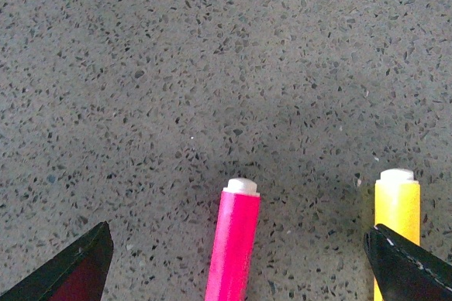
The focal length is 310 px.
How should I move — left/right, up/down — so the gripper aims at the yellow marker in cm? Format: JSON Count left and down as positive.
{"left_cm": -6.0, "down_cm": 0.0}
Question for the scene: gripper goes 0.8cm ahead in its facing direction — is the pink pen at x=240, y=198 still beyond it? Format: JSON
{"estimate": true}
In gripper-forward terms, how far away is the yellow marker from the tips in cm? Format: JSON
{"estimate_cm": 1.3}
